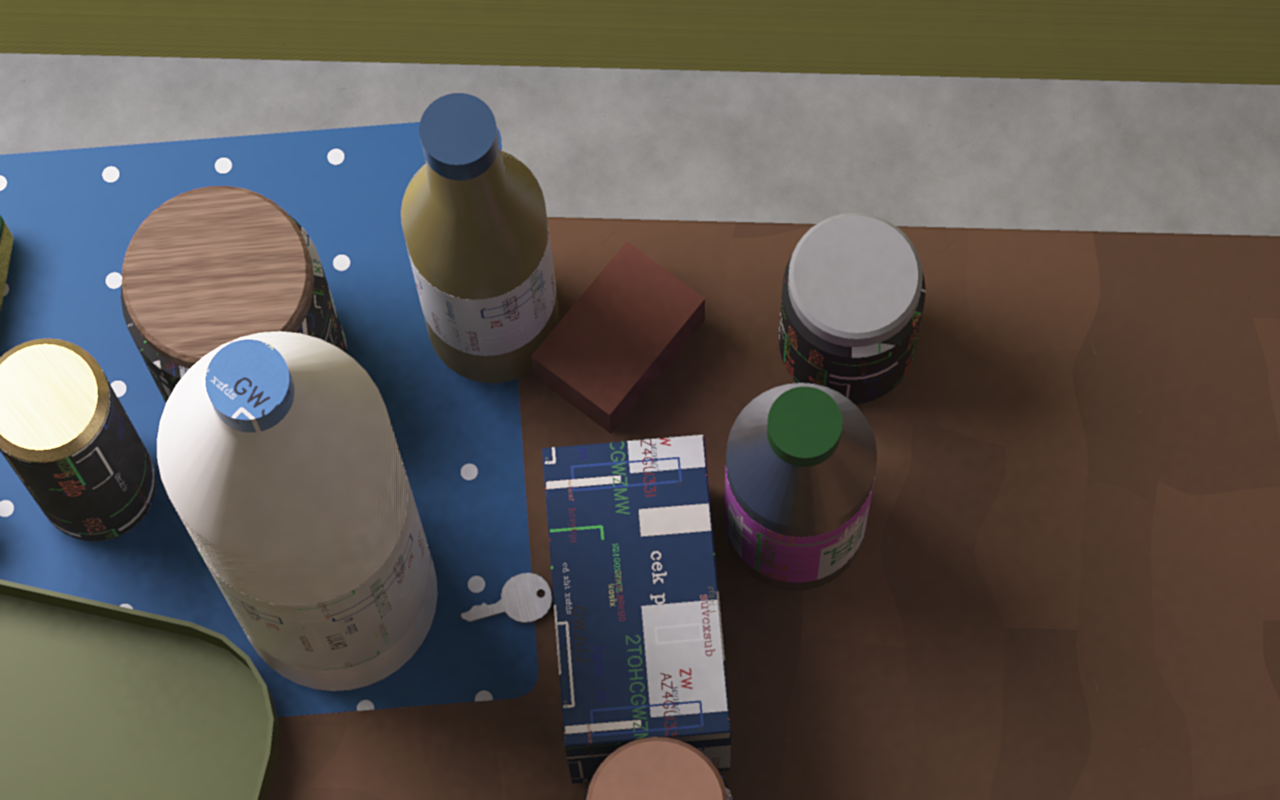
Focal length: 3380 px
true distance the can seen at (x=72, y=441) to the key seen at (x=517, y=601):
22 centimetres
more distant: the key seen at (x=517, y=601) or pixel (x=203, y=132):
pixel (x=203, y=132)
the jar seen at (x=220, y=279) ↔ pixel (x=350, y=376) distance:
16 centimetres
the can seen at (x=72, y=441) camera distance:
137 centimetres
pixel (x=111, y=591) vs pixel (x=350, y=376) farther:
pixel (x=111, y=591)
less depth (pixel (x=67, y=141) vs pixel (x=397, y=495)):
pixel (x=397, y=495)
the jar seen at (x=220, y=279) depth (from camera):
140 centimetres
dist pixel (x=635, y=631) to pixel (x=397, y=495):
14 centimetres
